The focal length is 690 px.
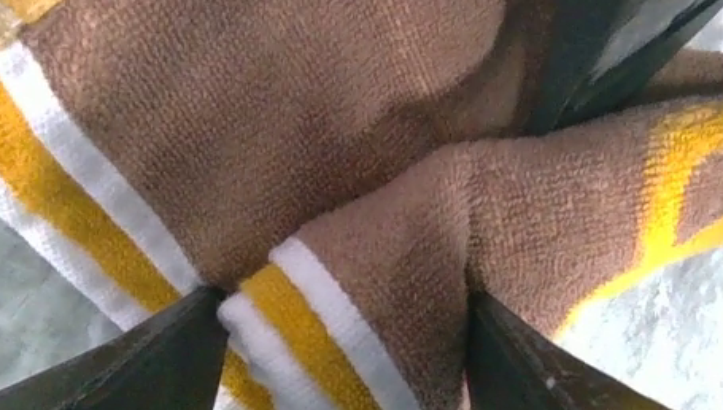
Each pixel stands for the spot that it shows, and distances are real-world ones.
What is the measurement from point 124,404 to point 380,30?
8.2 cm

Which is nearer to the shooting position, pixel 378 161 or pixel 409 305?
pixel 409 305

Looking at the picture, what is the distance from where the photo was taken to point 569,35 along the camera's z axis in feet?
0.408

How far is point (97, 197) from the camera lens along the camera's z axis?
12.1 cm

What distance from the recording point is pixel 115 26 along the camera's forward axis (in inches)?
4.22

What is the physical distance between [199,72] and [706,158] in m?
0.098

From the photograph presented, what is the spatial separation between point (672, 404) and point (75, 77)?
232mm

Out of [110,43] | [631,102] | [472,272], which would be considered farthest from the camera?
[631,102]

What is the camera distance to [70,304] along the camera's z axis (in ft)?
0.465

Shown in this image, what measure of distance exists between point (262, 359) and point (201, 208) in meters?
0.031

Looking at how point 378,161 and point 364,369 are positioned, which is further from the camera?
point 378,161

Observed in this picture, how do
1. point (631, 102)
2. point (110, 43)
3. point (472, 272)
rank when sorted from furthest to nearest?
point (631, 102), point (472, 272), point (110, 43)

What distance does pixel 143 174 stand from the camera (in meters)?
0.122

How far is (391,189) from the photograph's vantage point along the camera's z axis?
0.133 metres

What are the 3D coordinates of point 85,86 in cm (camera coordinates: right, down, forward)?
(-4.3, -1.9, 10.8)

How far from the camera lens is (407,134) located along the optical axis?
0.144 meters

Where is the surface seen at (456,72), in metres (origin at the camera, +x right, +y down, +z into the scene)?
(0.020, -0.028, 0.143)

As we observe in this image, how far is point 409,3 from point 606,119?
4.6cm

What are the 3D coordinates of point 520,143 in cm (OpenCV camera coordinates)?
(3.1, -1.2, 13.5)

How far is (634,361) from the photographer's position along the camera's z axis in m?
0.231

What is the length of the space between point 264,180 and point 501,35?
2.32 inches

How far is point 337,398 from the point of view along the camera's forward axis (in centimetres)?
12.1

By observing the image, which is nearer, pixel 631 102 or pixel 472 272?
pixel 472 272
